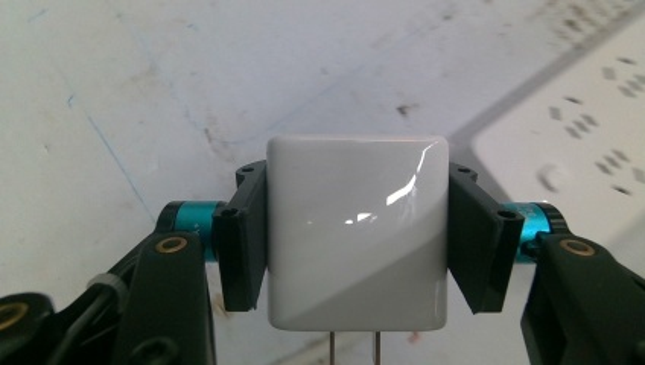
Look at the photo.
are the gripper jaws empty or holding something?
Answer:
They're closed on an object, one jaw on each side.
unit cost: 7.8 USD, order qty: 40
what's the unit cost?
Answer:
7.8 USD
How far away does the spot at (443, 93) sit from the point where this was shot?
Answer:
219 mm
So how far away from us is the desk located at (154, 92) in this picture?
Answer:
218 mm
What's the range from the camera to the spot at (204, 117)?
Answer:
215 mm
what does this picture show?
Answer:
A black gripper with teal parts holds a glossy white charger with two metal prongs above a scuffed white surface, with a white slotted panel at the right.
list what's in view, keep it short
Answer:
white charger, gripper fingers, white surface, white slotted panel
